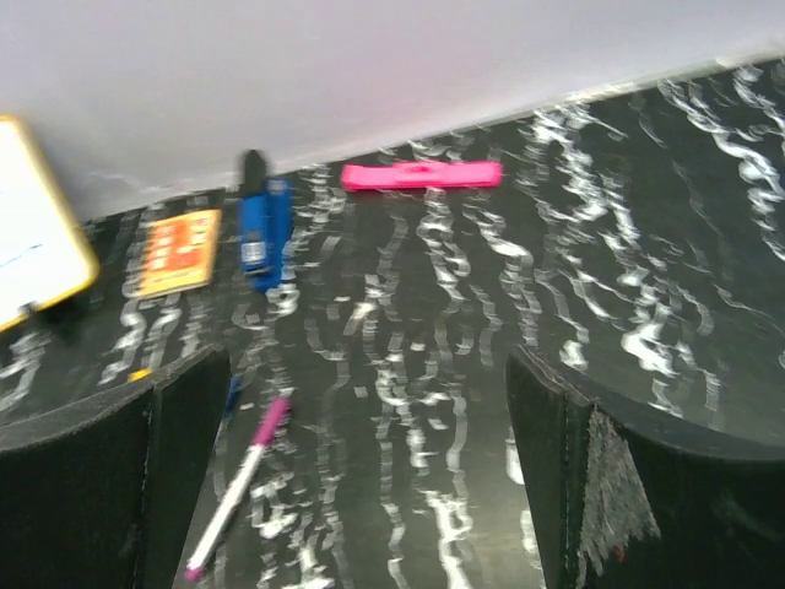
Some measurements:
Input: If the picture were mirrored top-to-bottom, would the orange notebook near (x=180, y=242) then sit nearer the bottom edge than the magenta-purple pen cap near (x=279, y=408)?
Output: yes
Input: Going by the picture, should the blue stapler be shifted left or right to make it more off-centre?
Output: left
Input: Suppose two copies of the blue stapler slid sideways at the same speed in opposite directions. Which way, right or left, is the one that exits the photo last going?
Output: right
